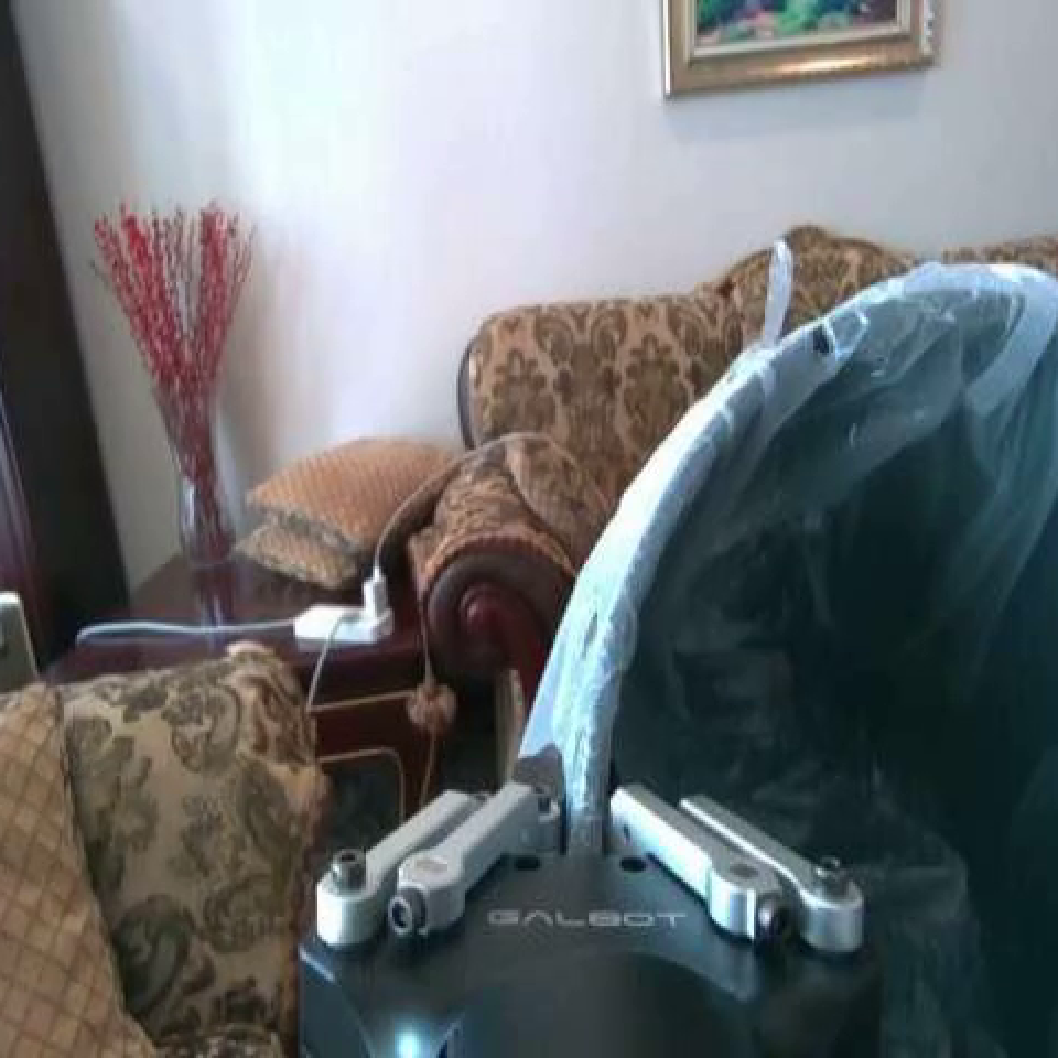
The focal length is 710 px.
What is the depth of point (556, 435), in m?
1.878
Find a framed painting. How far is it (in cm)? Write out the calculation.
Location: (721, 42)
Opposite edges: (666, 47), (933, 47)
Size in the image = 933 - 666 = 267 px
Real size ≈ 78.8 cm
Depth = focal length * real size / size in the image = 710 * 78.8 / 267 = 209.5 cm
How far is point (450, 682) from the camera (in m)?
1.417
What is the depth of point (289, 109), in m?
2.013
